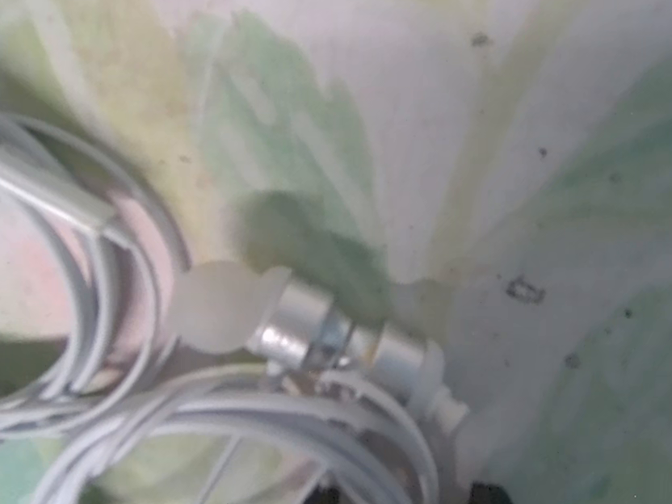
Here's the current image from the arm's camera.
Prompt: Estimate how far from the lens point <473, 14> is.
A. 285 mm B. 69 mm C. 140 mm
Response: B

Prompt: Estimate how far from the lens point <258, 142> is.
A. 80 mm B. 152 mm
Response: A

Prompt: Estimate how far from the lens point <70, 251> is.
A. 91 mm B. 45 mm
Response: A

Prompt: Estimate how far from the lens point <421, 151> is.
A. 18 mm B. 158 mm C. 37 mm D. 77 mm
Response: D

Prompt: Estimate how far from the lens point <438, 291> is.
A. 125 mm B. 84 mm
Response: B

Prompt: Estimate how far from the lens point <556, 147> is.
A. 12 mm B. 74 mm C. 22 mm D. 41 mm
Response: B

